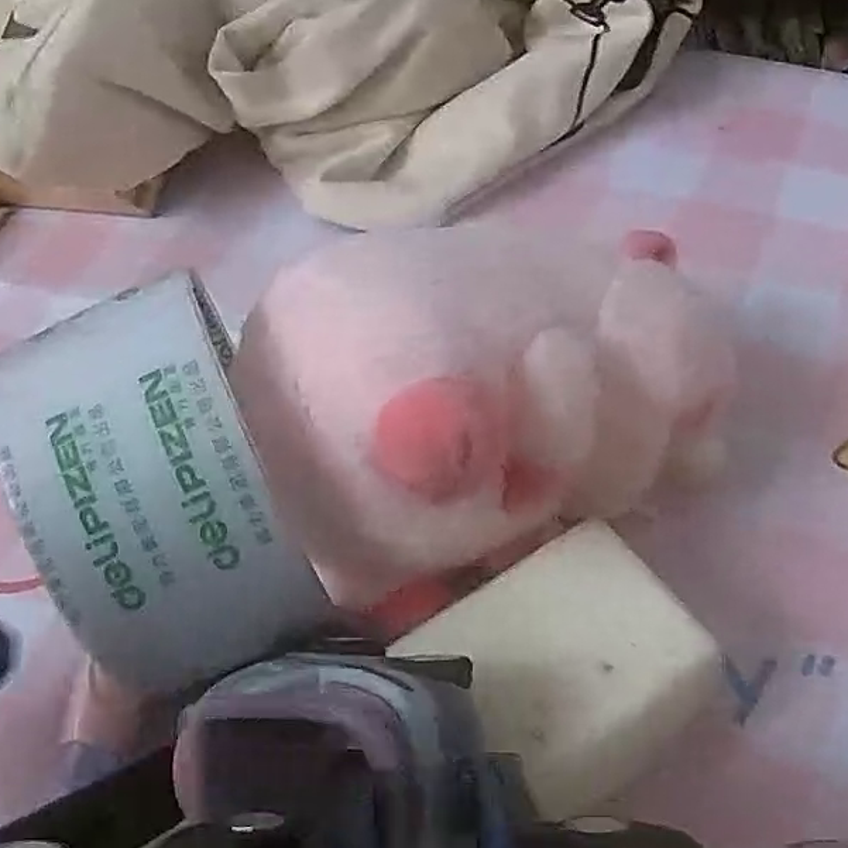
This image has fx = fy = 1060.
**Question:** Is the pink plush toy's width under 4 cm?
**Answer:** No

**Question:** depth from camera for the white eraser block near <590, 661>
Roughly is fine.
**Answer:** Around 19 cm

